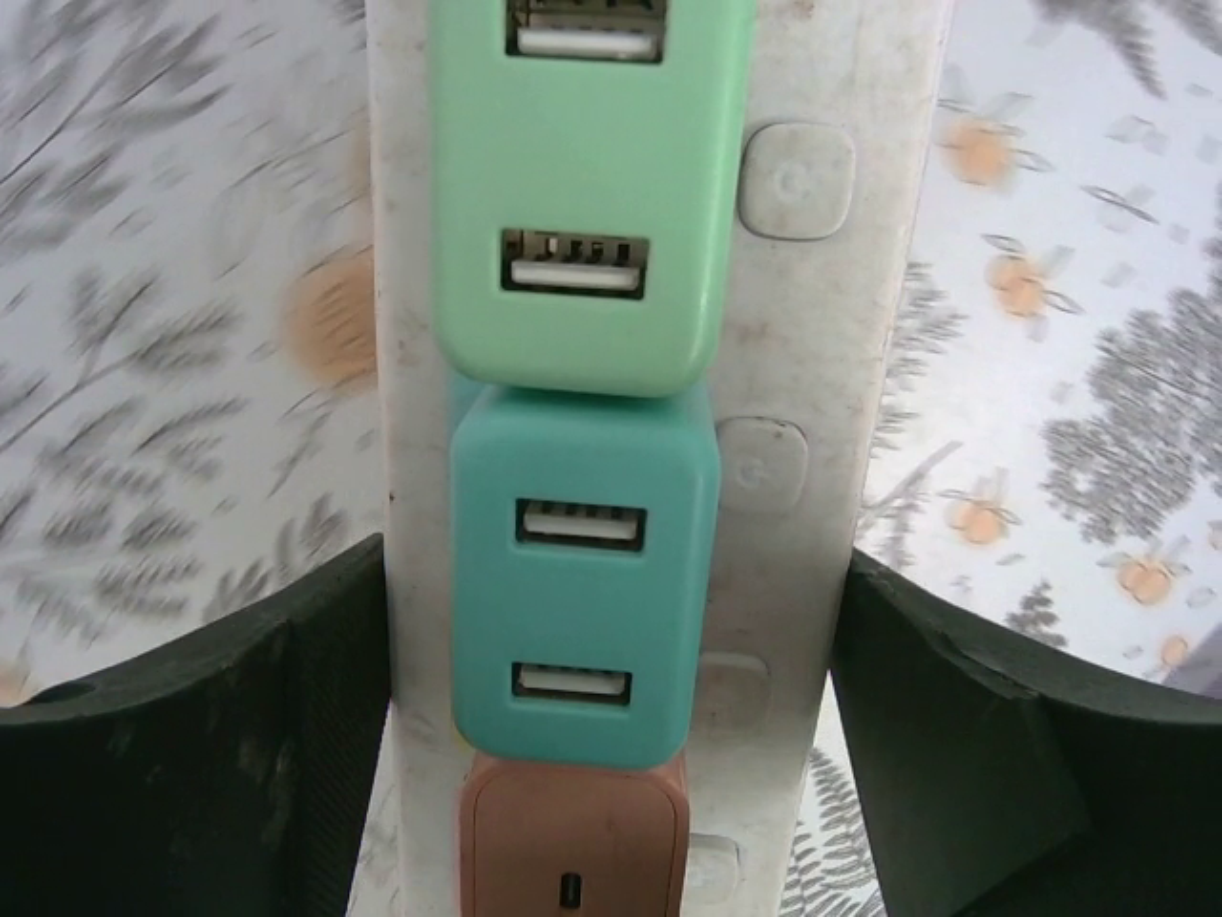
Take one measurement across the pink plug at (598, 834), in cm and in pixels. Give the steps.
Actual size ≈ 2.7 cm
Edges: (461, 834), (688, 834)
Apparent size = 688 − 461 = 227 px
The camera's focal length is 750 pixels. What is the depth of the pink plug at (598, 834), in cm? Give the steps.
Distance from the camera = focal length × actual size ÷ apparent size = 750 × 2.7 ÷ 227 = 8.9 cm
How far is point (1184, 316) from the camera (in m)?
0.200
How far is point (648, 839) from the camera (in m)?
0.088
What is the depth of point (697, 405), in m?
0.077
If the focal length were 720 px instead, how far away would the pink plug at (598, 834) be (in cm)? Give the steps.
Distance from the camera = focal length × actual size ÷ apparent size = 720 × 2.7 ÷ 227 = 8.6 cm
